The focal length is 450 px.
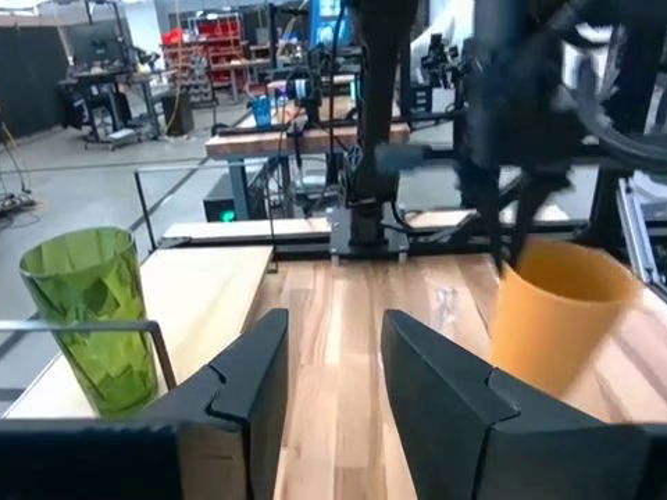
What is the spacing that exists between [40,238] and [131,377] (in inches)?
132.92

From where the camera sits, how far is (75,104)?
17.145 ft

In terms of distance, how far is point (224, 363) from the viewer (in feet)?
0.246

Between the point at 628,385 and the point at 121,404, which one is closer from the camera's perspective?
the point at 121,404

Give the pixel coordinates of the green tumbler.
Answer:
(92, 314)

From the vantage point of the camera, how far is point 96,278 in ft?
1.078

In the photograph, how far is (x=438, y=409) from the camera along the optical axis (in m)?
0.074

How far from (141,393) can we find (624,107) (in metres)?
0.704

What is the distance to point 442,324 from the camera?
1.895ft

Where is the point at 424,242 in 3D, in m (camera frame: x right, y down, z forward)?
(0.147, -0.012, 0.746)

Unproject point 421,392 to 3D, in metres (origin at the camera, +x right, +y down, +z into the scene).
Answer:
(0.015, 0.025, 0.081)

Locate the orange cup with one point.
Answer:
(556,327)

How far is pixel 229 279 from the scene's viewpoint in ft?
2.035

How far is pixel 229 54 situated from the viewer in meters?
5.097

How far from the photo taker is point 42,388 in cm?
43.2

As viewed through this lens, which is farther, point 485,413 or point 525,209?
point 525,209

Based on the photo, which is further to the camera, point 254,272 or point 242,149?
point 242,149

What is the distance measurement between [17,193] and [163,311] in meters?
4.223

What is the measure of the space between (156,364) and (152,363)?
0.015 metres
